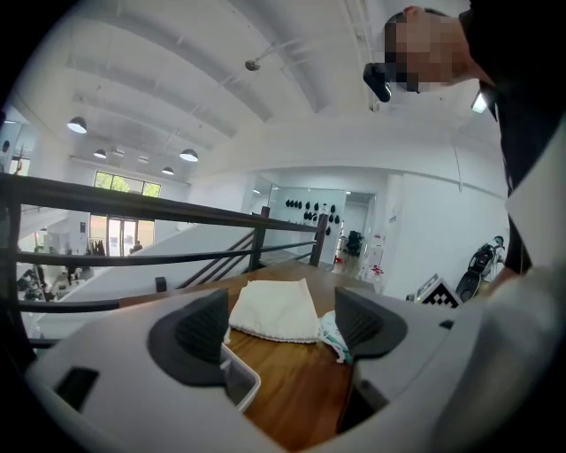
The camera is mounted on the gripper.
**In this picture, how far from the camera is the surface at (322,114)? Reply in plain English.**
Along the camera's viewing axis, the surface at (322,114) is 2.34 meters out.

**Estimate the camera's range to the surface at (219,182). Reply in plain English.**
From the lens, the surface at (219,182) is about 4.31 meters away.

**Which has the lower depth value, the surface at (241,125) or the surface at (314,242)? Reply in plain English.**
Of the surface at (241,125) and the surface at (314,242), the one in front from the camera's view is the surface at (314,242).

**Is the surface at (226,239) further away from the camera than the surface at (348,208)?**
Nope

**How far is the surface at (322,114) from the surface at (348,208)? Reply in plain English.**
Measured in 3D, the distance from the surface at (322,114) to the surface at (348,208) is 4.43 meters.

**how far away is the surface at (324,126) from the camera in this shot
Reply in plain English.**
In camera coordinates, the surface at (324,126) has a depth of 2.32 meters.

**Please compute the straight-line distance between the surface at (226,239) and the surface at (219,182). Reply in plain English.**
In the real scene, the surface at (226,239) and the surface at (219,182) are separated by 2.88 meters, point to point.

